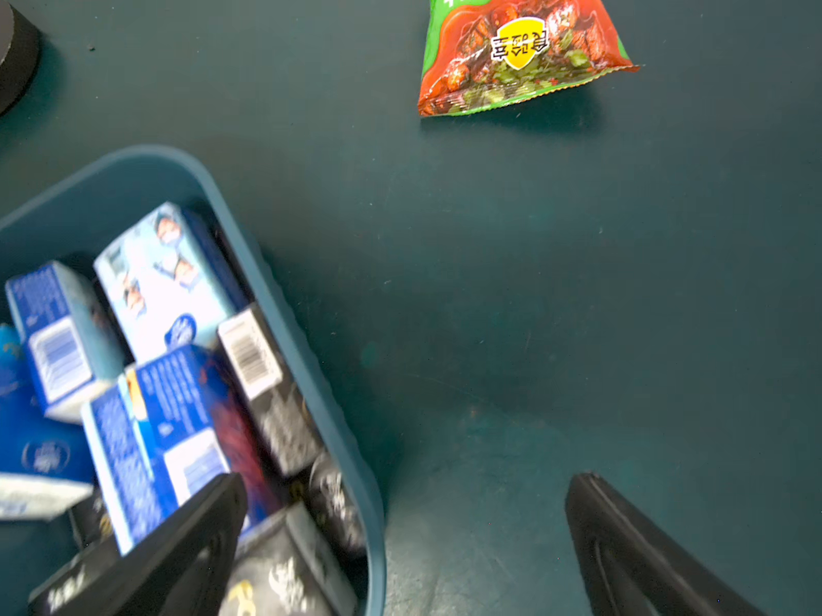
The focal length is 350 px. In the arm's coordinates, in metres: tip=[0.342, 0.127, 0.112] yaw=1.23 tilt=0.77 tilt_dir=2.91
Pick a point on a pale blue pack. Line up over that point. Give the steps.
Pale blue pack: at (169, 285)
Going straight down, the gripper lands at: (411, 460)
Offset right in the image ≈ -0.120 m
Offset up in the image ≈ 0.079 m
Image right, in the arm's axes = (cos(yaw), sin(yaw)) = (cos(1.23), sin(1.23)) = (0.334, 0.942)
Image up, in the arm's axes = (-sin(yaw), cos(yaw)) = (-0.942, 0.334)
Move = offset right × image right + offset up × image up = -0.120 × (0.334, 0.942) + 0.079 × (-0.942, 0.334) = (-0.114, -0.087) m
New position = tip + move = (0.342, 0.127) + (-0.114, -0.087) = (0.228, 0.040) m
Length of the move = √((-0.114)² + (-0.087)²) = 0.143 m
Lined up to begin with (within 0.02 m)? 0.143 ≥ 0.02, so no
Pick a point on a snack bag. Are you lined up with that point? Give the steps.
Snack bag: at (505, 50)
Going straight down, the gripper lands at: (411, 460)
Offset right in the image ≈ 0.059 m
Offset up in the image ≈ 0.217 m
Image right, in the arm's axes = (cos(yaw), sin(yaw)) = (cos(1.23), sin(1.23)) = (0.334, 0.942)
Image up, in the arm's axes = (-sin(yaw), cos(yaw)) = (-0.942, 0.334)
Move = offset right × image right + offset up × image up = 0.059 × (0.334, 0.942) + 0.217 × (-0.942, 0.334) = (-0.185, 0.128) m
New position = tip + move = (0.342, 0.127) + (-0.185, 0.128) = (0.157, 0.255) m
Length of the move = √((-0.185)² + 0.128²) = 0.225 m
Lined up (within 0.02 m)? 0.225 ≥ 0.02, so no
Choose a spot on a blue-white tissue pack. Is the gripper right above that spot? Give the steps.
Blue-white tissue pack: at (63, 326)
Going straight down, the gripper lands at: (411, 460)
Offset right in the image ≈ -0.173 m
Offset up in the image ≈ 0.060 m
Image right, in the arm's axes = (cos(yaw), sin(yaw)) = (cos(1.23), sin(1.23)) = (0.334, 0.942)
Image up, in the arm's axes = (-sin(yaw), cos(yaw)) = (-0.942, 0.334)
Move = offset right × image right + offset up × image up = -0.173 × (0.334, 0.942) + 0.060 × (-0.942, 0.334) = (-0.114, -0.143) m
New position = tip + move = (0.342, 0.127) + (-0.114, -0.143) = (0.228, -0.016) m
Length of the move = √((-0.114)² + (-0.143)²) = 0.183 m
Lined up (within 0.02 m)? 0.183 ≥ 0.02, so no
